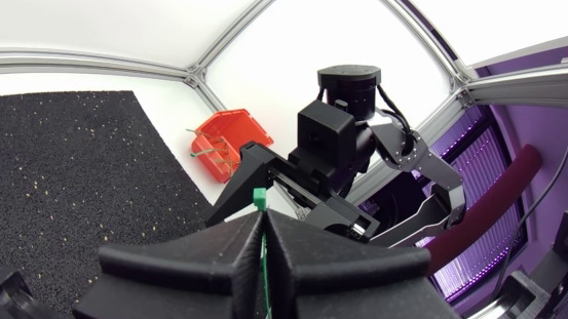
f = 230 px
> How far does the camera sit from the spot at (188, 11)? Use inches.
Approximately 21.4in.
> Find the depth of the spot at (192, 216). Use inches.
Approximately 16.3in.
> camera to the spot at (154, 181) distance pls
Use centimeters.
Approximately 38.8cm.
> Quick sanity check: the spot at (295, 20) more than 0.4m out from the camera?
Yes.
